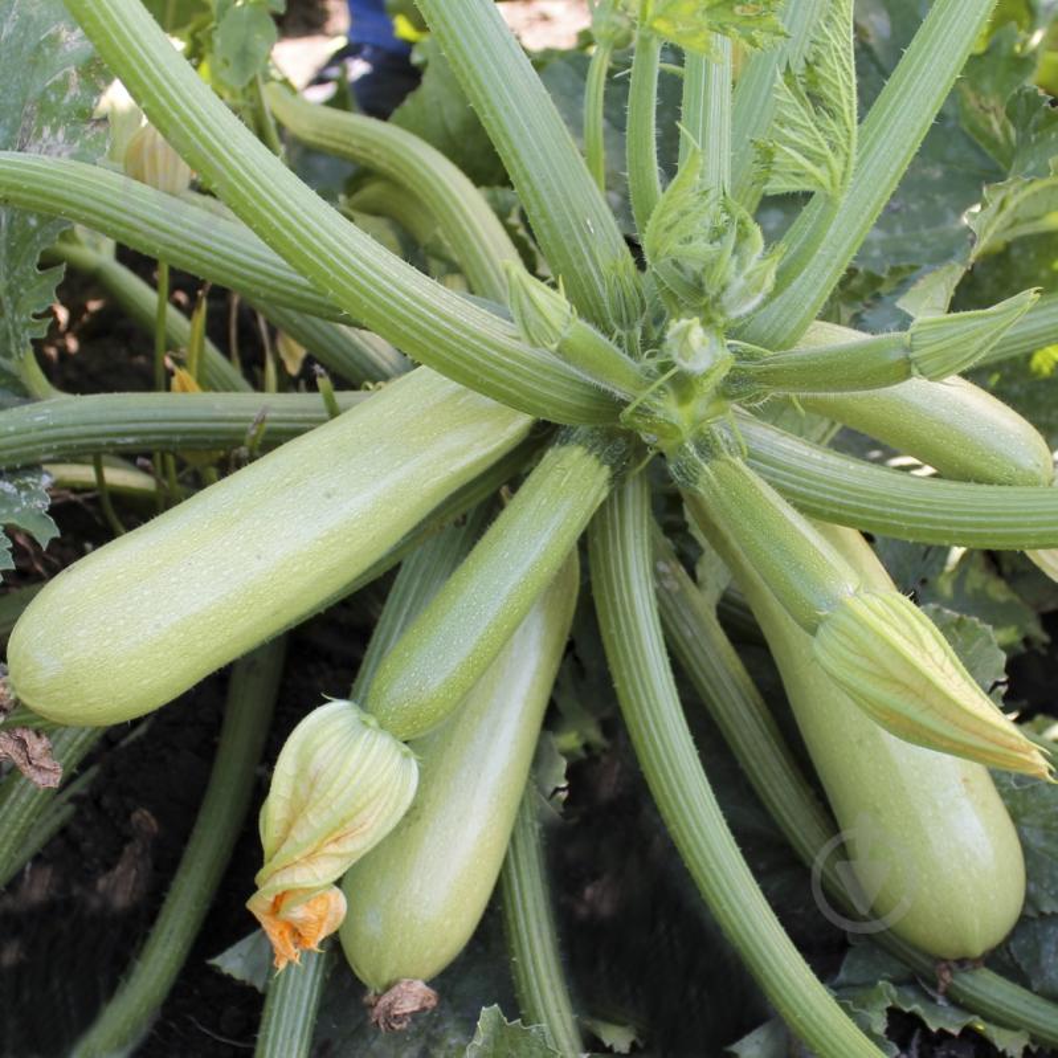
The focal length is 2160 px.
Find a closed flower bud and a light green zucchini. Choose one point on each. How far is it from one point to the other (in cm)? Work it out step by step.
Closed flower bud: pixel (326, 821), depth ≈ 64.0 cm
Light green zucchini: pixel (250, 551), depth ≈ 67.3 cm
Gap across the image ≈ 8.4 cm
Depth gap = 67.3 - 64.0 = 3.3 cm
Straight-line distance = √(gap across the image² + depth gap²) = √(8.4² + 3.3²) = 9.0 cm
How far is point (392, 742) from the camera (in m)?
0.661
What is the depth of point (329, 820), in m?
0.640
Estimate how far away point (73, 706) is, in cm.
66.3
